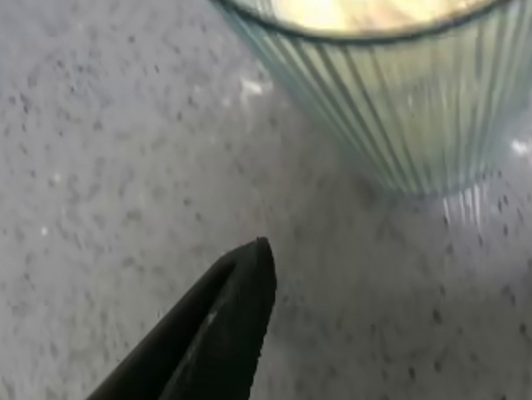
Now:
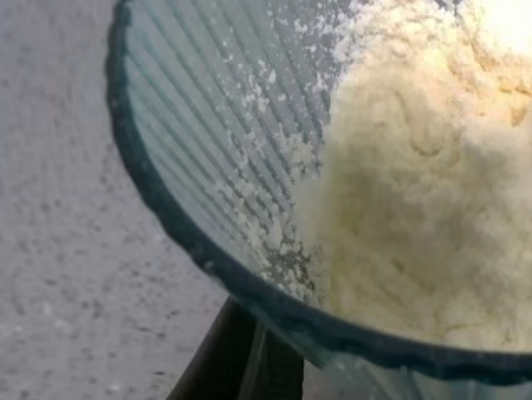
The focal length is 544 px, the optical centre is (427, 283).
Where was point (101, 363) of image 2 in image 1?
[39, 157]
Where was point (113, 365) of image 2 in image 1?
[51, 158]
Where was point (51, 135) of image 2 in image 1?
out of view
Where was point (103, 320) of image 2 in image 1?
[34, 114]
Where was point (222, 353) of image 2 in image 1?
on the gripper
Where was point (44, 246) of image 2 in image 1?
out of view
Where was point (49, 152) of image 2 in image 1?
out of view
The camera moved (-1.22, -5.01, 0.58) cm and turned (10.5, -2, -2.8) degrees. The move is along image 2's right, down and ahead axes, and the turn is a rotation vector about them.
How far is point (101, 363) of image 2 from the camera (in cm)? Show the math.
Same point in image 1: (39, 157)
Lens distortion: too large to triangulate
Depth: about 22.0 cm
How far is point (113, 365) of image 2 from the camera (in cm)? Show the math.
Same point in image 1: (51, 158)
Lens distortion: small
Without the rotation = (51, 158) rotated by (-10.5, 2, 2.8) degrees = (92, 245)
Parallax in y = 245 - 365 = -120 px
Pixels from centre = 245 - 283 = -38 px
Depth = (focal length * move down - pixels from centre * move ahead) / parallax = (544 * (-5.01) - (-38) * 0.58) / (-120) = (-2725.44 - (-22.04)) / (-120) = -2703.4 / (-120) = 22.5 cm
